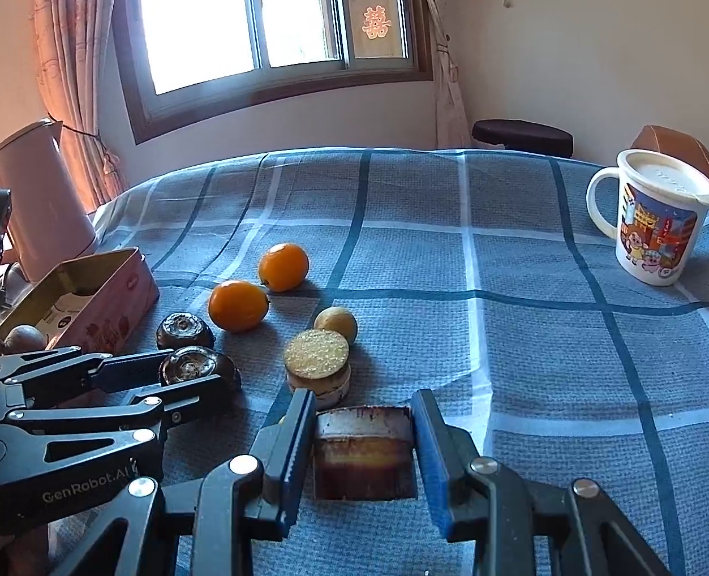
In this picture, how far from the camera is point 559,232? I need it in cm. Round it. Roughly 29 centimetres.
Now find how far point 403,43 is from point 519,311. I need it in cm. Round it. Best guess: 225 centimetres.
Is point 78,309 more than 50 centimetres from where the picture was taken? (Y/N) N
